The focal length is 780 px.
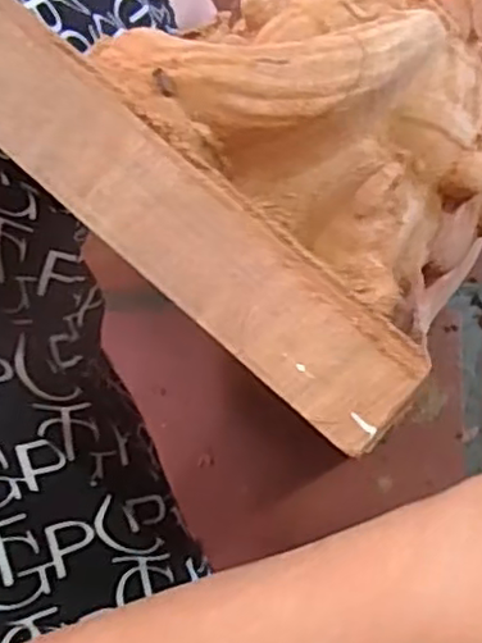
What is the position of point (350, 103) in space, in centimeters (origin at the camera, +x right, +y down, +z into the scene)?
(3.8, -7.5, 26.5)

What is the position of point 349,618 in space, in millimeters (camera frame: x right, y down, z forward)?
(29, 76, 200)

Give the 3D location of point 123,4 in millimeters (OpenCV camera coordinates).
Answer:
(-72, -203, 515)

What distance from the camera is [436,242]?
0.32m

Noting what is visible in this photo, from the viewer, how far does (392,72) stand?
271mm

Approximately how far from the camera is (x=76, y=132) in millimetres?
241

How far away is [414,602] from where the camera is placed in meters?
0.19

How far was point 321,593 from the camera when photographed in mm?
208

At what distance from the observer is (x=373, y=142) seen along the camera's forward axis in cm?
29.8

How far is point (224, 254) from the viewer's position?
9.02 inches

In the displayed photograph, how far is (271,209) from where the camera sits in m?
0.30

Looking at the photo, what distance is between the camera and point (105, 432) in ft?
1.22
